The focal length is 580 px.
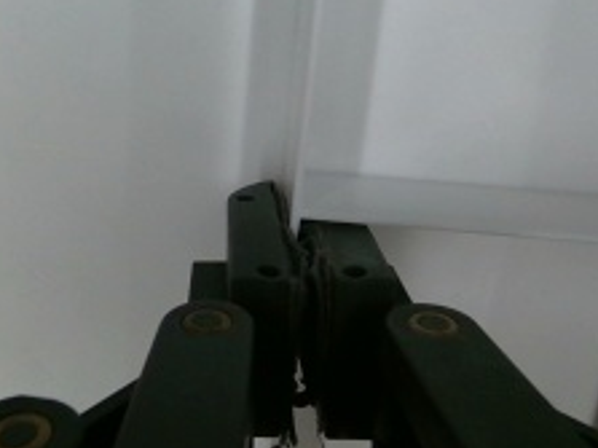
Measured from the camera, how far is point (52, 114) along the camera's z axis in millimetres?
91

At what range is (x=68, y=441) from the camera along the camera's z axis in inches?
2.13

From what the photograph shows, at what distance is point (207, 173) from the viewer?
9.6 cm

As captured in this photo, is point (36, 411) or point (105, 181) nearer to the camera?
point (36, 411)

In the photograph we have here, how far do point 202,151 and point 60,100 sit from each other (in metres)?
0.025

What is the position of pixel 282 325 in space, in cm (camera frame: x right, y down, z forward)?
(-0.2, 1.3, 7.5)

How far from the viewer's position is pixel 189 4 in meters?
0.088

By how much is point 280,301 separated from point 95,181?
0.137 ft

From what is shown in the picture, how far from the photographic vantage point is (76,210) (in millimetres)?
97

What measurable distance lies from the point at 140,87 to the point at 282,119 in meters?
0.024

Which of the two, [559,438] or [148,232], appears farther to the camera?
[148,232]

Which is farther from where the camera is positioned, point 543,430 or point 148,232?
point 148,232

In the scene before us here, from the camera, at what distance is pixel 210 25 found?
89 mm

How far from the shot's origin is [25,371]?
0.112m

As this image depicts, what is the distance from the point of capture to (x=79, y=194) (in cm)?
9.6

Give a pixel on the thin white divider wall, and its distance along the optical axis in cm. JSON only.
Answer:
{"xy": [288, 44], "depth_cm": 9.1}

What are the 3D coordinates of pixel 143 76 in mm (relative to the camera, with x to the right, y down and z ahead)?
(-25, -24, 91)

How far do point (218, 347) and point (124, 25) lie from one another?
5.4cm
